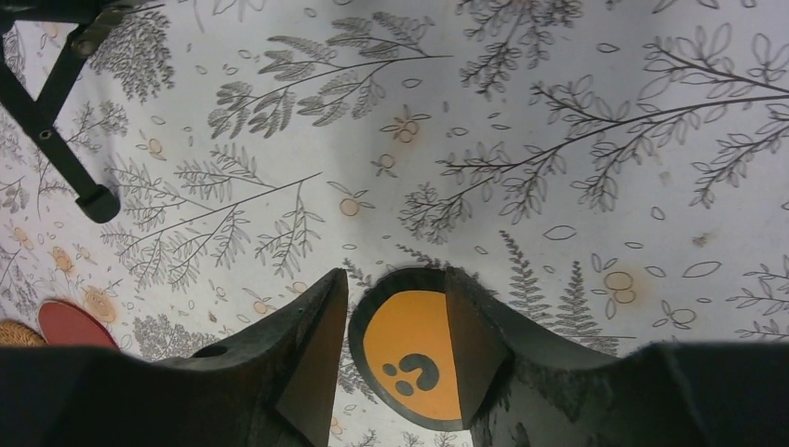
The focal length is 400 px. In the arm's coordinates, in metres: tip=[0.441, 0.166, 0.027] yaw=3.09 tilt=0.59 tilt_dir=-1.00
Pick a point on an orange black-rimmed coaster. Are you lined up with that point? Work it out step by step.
Orange black-rimmed coaster: pixel (398, 326)
Going straight down, the gripper lands at: (415, 253)
Error right in the picture ≈ -0.007 m
Error up in the picture ≈ -0.038 m
Picture right, in the arm's axes = (cos(yaw), sin(yaw)) = (cos(3.09), sin(3.09)) = (-0.999, 0.052)
Picture up, in the arm's axes = (-sin(yaw), cos(yaw)) = (-0.052, -0.999)
Move = error right × picture right + error up × picture up = -0.007 × (-0.999, 0.052) + (-0.038) × (-0.052, -0.999) = (0.009, 0.038) m
New position = tip + move = (0.441, 0.166) + (0.009, 0.038) = (0.450, 0.204) m
Length of the move = √(0.009² + 0.038²) = 0.039 m
Lined up (within 0.02 m)? 0.039 ≥ 0.02, so no
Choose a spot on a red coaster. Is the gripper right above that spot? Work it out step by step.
Red coaster: pixel (73, 328)
Going straight down, the gripper lands at: (415, 253)
Error right in the picture ≈ -0.271 m
Error up in the picture ≈ -0.110 m
Picture right, in the arm's axes = (cos(yaw), sin(yaw)) = (cos(3.09), sin(3.09)) = (-0.999, 0.052)
Picture up, in the arm's axes = (-sin(yaw), cos(yaw)) = (-0.052, -0.999)
Move = error right × picture right + error up × picture up = -0.271 × (-0.999, 0.052) + (-0.110) × (-0.052, -0.999) = (0.276, 0.096) m
New position = tip + move = (0.441, 0.166) + (0.276, 0.096) = (0.717, 0.262) m
Length of the move = √(0.276² + 0.096²) = 0.292 m
Lined up (within 0.02 m)? 0.292 ≥ 0.02, so no
